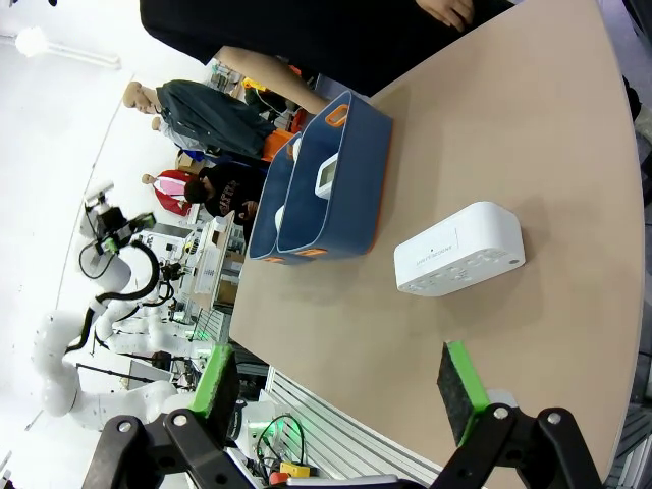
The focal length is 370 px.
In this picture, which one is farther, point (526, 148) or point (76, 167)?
point (76, 167)

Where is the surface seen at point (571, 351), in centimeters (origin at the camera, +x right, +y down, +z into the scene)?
(21.0, 8.6, 26.1)

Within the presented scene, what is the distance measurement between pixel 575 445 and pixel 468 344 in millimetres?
299

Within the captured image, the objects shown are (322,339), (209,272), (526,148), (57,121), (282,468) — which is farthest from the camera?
(57,121)

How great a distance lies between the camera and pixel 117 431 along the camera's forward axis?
94 millimetres

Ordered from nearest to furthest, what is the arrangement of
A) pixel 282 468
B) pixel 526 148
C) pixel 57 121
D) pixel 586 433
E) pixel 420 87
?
1. pixel 586 433
2. pixel 526 148
3. pixel 420 87
4. pixel 282 468
5. pixel 57 121

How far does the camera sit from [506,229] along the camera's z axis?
1.040 feet

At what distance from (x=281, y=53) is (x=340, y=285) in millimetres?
523

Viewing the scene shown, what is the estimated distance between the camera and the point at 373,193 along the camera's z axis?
59.5 cm

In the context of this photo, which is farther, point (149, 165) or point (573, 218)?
point (149, 165)

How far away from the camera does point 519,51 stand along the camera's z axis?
15.16 inches

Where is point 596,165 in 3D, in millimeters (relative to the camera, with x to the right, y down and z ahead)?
(253, -81, 275)

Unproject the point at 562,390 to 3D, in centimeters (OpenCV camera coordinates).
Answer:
(20.2, 11.9, 25.6)

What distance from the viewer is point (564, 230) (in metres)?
0.297

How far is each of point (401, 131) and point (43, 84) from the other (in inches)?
236.75

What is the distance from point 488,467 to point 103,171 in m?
5.746

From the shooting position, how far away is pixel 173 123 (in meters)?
2.217

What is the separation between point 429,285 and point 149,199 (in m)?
5.465

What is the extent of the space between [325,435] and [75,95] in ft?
19.074

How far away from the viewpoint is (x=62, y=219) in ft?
14.217

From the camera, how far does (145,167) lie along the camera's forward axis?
4.975 meters

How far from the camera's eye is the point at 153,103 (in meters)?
2.140

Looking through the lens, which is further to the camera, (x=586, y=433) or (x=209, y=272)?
(x=209, y=272)
